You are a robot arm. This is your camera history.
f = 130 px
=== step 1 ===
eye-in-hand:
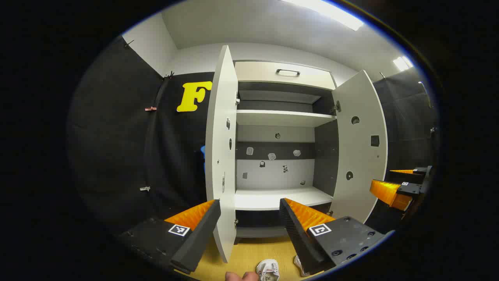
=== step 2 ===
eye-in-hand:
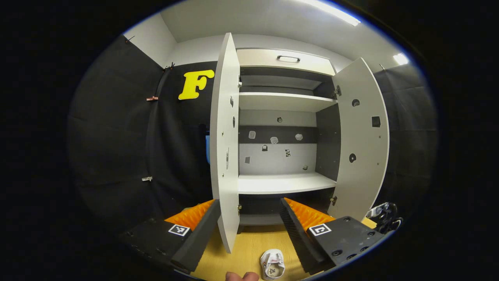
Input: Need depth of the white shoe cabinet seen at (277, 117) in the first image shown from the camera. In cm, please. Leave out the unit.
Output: 56.6
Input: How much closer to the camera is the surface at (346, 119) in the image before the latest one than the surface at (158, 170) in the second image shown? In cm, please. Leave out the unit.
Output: 37.0
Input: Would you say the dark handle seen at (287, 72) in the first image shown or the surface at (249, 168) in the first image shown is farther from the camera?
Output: surface at (249, 168) in the first image shown
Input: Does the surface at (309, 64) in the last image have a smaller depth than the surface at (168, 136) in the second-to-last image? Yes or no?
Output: yes
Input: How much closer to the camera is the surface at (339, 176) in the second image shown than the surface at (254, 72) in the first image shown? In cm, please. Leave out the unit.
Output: 7.8
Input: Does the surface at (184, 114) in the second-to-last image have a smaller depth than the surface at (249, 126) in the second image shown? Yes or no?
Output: no
